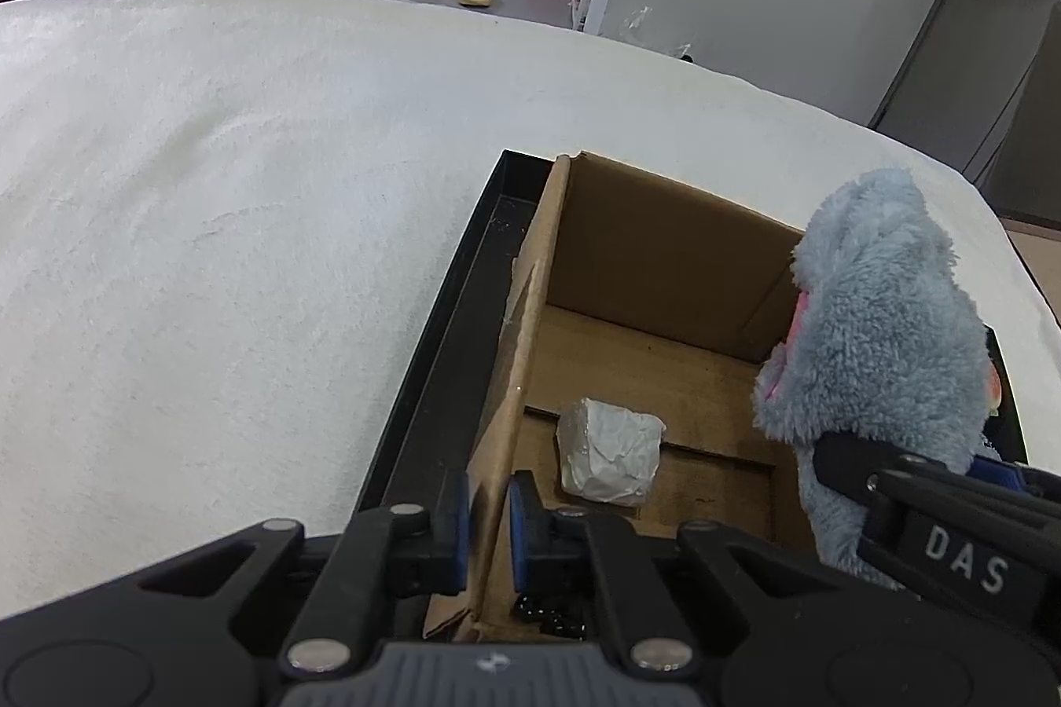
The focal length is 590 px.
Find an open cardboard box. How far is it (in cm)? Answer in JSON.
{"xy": [655, 261], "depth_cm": 27.3}
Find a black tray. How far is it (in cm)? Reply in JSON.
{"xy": [435, 339], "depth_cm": 28.5}
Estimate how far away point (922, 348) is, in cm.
12.2
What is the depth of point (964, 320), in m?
0.12
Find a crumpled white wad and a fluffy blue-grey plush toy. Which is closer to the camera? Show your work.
Crumpled white wad: pixel (608, 449), depth ≈ 23.4 cm
Fluffy blue-grey plush toy: pixel (883, 331), depth ≈ 13.0 cm
Comparison: 13.0 < 23.4
Closer: fluffy blue-grey plush toy
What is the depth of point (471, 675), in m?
0.06
